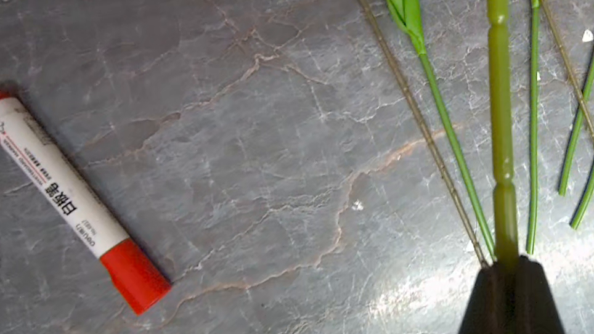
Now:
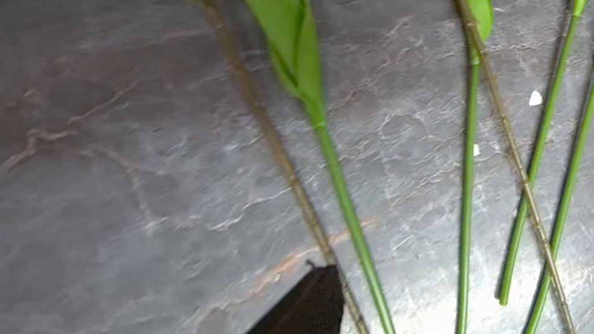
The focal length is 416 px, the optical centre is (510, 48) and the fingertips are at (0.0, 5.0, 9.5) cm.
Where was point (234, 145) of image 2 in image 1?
[368, 67]
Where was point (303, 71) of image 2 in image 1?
[409, 16]
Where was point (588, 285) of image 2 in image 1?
out of view
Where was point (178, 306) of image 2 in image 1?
[340, 169]
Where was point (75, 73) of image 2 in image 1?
[275, 19]
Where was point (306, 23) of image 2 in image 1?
out of view
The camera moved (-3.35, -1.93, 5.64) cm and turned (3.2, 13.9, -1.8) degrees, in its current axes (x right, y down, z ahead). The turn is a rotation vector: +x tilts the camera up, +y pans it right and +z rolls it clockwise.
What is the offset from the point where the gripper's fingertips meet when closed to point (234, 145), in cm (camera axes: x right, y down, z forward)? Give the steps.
In image 1: (368, 67)
Lens distortion: small
With the camera's turn undone = (368, 67) rotated by (-3.2, -13.9, 1.8) degrees = (240, 88)
Parallax in y = 88 - 145 = -57 px
Pixels from centre = 88 - 48 = 40 px
Depth = (focal length * move down - pixels from centre * move ahead) / parallax = (416 * (-1.93) - 40 * 5.64) / (-57) = (-802.88 - 225.6) / (-57) = -1028.48 / (-57) = 18.0 cm
Right of the camera: about -11.9 cm
Down from the camera: about 4.0 cm
Offset = (right, down, depth) - fingertips = (-11.9, 4.0, 18.0) - (0.0, 5.0, 9.5) = (-11.9, -1.0, 8.5) cm
Would closing now pinch that exact spot? no
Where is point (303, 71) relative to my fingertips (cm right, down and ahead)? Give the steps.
In image 1: (409, 16)
Lens distortion: small, but non-square pixels can throw off triangulation
Depth: about 19.4 cm
Right of the camera = (x - centre x) * depth / focal length = (303 - 510) * 19.4 / 416 = -9.7 cm
Down from the camera = (y - centre y) * depth / focal length = (71 - 48) * 19.4 / 416 = 1.1 cm
Offset = (right, down, depth) - fingertips = (-9.7, 1.1, 19.4) - (0.0, 5.0, 9.5) = (-9.7, -3.9, 9.9) cm
Would closing now pinch that exact spot? no
